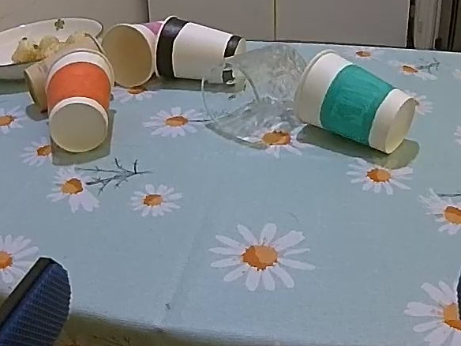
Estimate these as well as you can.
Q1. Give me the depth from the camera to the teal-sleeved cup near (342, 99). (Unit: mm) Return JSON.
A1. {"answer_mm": 407}

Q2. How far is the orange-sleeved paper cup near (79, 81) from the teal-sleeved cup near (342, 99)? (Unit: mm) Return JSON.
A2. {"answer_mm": 239}

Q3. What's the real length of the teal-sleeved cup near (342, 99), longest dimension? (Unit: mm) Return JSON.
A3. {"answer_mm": 104}

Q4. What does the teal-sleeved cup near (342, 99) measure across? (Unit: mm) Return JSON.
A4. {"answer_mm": 61}

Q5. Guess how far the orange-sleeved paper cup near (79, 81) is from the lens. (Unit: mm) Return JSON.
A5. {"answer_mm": 427}

